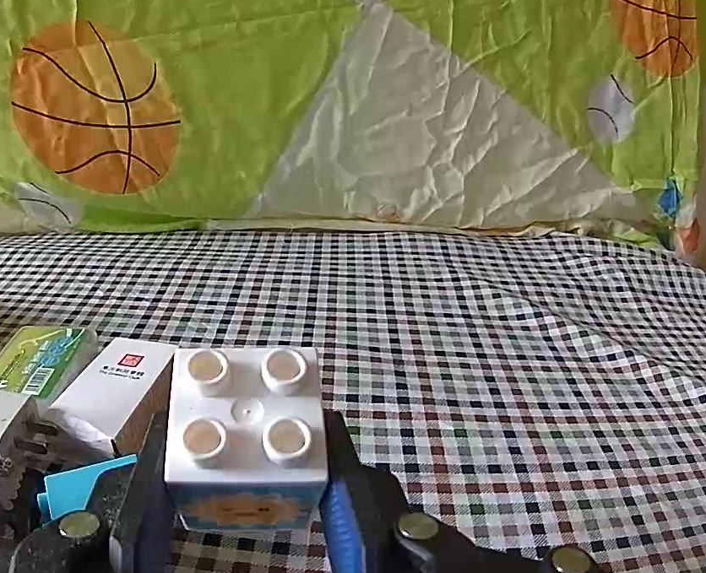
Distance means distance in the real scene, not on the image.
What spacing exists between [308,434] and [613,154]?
0.49 metres

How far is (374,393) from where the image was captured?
0.28m

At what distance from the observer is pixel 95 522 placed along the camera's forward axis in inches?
2.77

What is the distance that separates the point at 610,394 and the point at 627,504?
3.48 inches

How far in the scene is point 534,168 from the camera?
467 millimetres

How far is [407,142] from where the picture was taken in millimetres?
442

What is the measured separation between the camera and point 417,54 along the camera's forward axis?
410 millimetres

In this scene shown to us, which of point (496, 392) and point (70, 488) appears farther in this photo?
point (496, 392)

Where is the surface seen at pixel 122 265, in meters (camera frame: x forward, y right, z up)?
(0.398, -0.189, 0.018)

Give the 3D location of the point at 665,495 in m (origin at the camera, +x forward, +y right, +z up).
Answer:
(0.211, 0.162, -0.100)

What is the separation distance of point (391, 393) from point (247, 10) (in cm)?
31.2

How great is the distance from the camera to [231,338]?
31.8cm

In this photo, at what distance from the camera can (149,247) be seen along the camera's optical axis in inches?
17.26

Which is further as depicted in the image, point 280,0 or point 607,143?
point 607,143

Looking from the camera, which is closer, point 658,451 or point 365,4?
point 658,451

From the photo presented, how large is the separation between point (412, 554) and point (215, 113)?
39.7 cm

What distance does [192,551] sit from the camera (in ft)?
0.57

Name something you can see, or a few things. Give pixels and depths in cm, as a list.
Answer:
- white brick [248,429]: 9.6 cm
